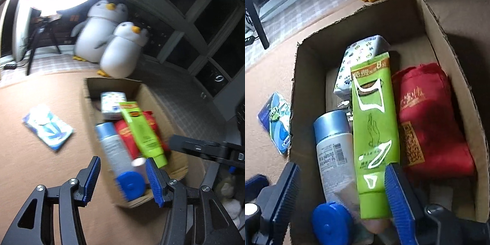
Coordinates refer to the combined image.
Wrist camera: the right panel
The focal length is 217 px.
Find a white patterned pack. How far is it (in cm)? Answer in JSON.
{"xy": [361, 57], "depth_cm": 23.4}
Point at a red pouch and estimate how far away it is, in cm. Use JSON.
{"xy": [432, 128], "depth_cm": 16.8}
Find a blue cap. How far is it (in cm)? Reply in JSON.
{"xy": [333, 226], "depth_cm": 17.6}
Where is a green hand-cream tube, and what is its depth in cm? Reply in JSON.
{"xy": [375, 135], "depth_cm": 17.2}
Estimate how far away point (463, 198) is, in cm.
16.1
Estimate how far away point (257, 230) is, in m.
0.069
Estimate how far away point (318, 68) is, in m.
0.296
